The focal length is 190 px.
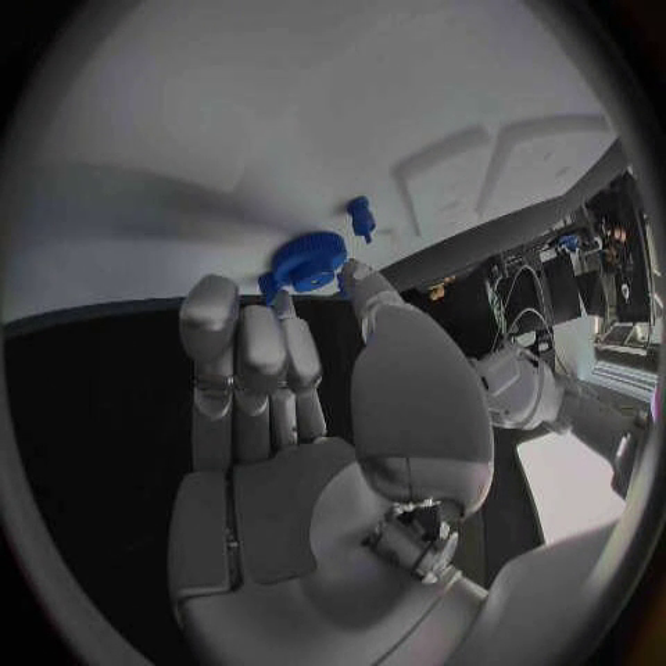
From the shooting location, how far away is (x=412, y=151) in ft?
0.220

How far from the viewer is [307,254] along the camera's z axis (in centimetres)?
11.8

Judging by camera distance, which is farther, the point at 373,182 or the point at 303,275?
the point at 303,275

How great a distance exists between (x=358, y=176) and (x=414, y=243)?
0.140 meters

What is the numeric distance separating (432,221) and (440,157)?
0.076 metres

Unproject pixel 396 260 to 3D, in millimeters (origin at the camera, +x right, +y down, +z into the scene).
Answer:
(92, -79, 235)

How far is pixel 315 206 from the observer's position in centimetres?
9.2

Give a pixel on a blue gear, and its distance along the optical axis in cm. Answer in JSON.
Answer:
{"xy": [310, 262], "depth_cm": 12.9}

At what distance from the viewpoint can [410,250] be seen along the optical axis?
0.210 meters

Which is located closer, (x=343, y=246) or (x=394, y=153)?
(x=394, y=153)

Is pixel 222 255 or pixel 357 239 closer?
pixel 222 255

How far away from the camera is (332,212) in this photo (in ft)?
0.337

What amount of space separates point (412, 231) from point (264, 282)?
5.57 inches

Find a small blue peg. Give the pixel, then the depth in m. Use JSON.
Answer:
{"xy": [361, 211], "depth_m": 0.096}

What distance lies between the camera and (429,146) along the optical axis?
6.4 cm

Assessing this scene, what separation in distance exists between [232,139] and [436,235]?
202mm

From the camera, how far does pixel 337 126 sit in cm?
5.0

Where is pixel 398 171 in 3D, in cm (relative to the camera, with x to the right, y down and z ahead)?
(3.7, -6.7, 7.9)

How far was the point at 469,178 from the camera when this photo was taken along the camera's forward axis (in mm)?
81
